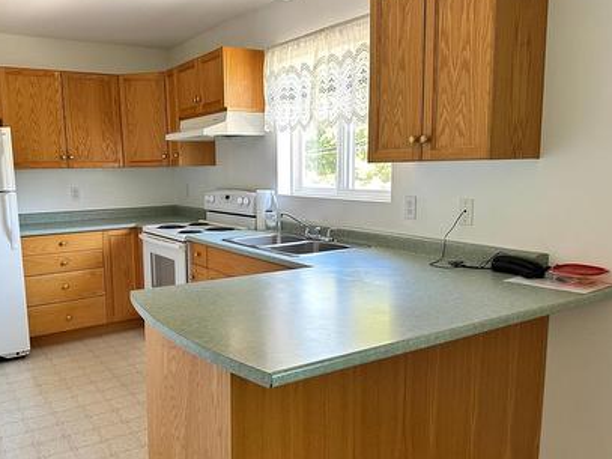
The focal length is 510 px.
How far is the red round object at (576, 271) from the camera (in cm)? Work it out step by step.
Edges: (550, 271), (609, 271)
Actual size ≈ 21.1 cm
Size in pixels = 609 − 550 = 59 px
Depth = focal length × actual size / size in pixels = 510 × 21.1 / 59 = 182.4 cm
